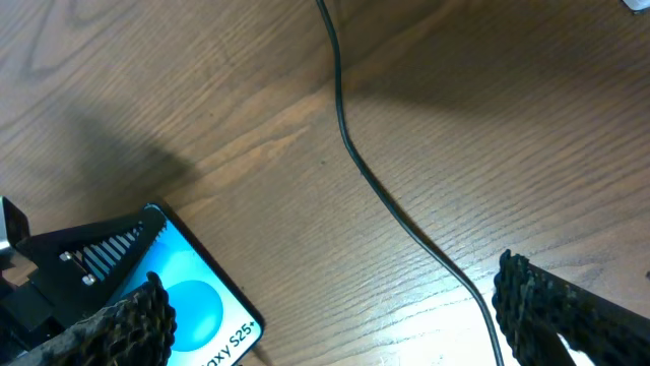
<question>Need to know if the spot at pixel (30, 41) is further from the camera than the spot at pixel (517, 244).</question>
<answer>yes</answer>
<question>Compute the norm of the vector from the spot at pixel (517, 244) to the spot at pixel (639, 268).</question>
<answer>about 64 mm</answer>
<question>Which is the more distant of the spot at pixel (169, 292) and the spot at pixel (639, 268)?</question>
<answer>the spot at pixel (169, 292)</answer>
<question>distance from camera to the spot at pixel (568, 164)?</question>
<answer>about 203 mm</answer>
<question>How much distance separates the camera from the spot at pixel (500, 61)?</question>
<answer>about 213 mm</answer>
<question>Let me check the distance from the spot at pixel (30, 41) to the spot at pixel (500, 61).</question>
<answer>about 470 mm</answer>
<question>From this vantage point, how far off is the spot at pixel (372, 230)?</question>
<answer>about 246 mm</answer>
